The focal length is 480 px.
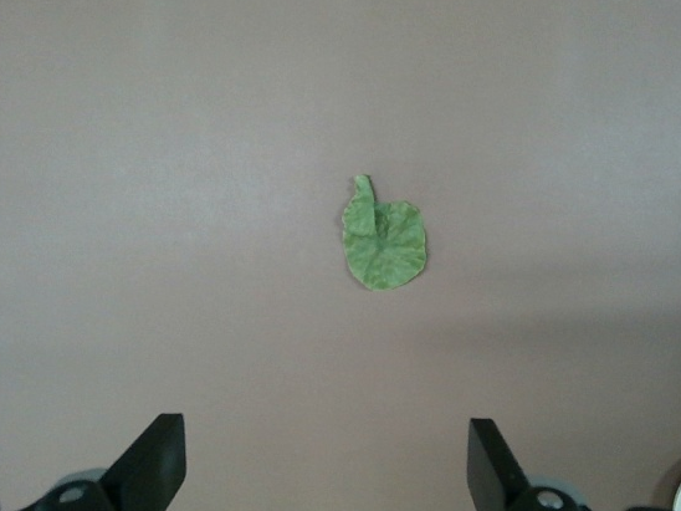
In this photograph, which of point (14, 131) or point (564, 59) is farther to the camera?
point (14, 131)

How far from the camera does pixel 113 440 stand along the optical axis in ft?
2.186

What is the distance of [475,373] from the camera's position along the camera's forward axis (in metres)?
0.624

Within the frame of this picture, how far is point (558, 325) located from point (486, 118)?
11.05 inches

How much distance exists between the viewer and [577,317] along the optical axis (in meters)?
0.609

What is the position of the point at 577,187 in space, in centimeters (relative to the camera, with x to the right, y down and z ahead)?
(30.0, -8.7, 59.8)

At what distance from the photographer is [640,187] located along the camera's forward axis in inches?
23.29

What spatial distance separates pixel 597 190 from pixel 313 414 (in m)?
0.468

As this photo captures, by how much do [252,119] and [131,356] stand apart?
0.354 meters

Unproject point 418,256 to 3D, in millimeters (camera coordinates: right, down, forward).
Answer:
(100, 2, 613)

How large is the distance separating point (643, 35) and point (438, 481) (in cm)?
62.8

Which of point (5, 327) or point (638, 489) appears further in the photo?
point (5, 327)

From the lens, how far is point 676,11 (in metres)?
0.574

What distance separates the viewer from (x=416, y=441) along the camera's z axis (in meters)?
0.637

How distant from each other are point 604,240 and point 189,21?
23.49 inches

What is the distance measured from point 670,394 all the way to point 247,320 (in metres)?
0.563

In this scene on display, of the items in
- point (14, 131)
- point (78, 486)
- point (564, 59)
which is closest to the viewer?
point (78, 486)

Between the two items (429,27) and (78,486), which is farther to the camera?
(429,27)

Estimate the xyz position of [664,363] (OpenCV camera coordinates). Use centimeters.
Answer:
(42.2, 14.1, 60.6)

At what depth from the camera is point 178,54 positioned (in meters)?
0.621

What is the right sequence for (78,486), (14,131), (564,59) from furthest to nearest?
(14,131) > (564,59) > (78,486)

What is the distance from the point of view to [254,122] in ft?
2.036

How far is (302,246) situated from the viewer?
0.628 m
